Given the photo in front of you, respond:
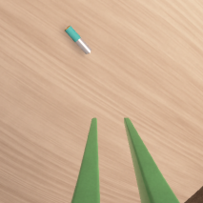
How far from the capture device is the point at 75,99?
30.6 cm

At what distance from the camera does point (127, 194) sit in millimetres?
397

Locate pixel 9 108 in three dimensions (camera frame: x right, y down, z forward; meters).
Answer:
(-0.141, 0.014, 0.306)

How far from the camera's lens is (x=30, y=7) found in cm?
24.8

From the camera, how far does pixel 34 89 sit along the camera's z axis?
0.296 m

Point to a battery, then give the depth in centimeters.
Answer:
[77, 39], 26.1 centimeters

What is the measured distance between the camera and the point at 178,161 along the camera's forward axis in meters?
0.371

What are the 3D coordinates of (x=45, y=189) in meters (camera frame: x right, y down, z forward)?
(-0.106, 0.175, 0.379)

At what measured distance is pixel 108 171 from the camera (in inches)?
14.45

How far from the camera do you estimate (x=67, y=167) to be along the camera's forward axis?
35.7cm

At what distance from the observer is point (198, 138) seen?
35.4 centimetres
